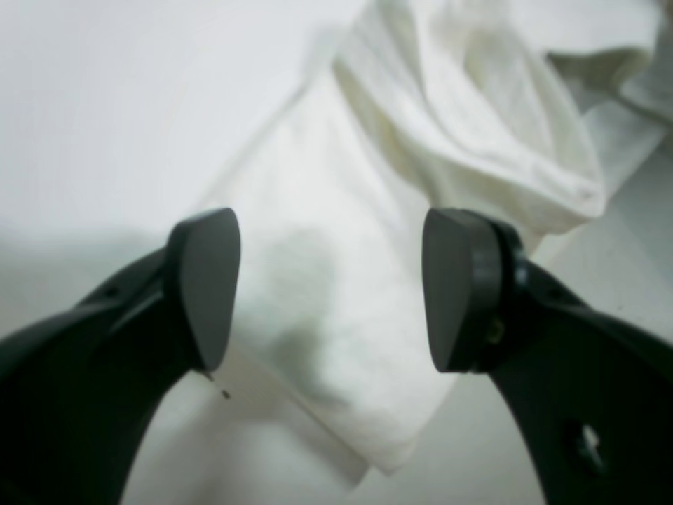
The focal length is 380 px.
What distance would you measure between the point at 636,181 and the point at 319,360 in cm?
21.2

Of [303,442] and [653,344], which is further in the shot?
[303,442]

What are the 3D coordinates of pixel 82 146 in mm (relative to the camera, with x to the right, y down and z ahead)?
(-137, -57, 206)

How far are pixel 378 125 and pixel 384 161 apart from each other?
0.019 meters

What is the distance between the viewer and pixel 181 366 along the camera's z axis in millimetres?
91

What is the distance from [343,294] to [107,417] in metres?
0.142

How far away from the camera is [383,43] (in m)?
0.192

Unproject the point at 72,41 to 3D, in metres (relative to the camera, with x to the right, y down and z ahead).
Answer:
(-0.143, -0.114, 0.207)

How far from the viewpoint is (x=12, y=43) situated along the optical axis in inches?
8.14

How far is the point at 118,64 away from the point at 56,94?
1.46 inches

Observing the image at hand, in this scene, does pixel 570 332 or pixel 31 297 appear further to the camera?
pixel 31 297

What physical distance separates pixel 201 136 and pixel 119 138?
0.145 ft

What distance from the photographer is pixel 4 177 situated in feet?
0.676

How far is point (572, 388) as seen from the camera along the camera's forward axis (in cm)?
6.7

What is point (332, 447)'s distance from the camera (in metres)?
0.207

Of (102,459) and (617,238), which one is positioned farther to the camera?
(617,238)

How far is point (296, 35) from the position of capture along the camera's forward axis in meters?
0.206

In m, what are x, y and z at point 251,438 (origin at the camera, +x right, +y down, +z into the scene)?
(-0.046, 0.100, 0.205)

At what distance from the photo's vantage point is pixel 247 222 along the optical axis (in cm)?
20.4

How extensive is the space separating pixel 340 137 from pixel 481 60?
83mm

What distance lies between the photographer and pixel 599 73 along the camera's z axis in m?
0.209
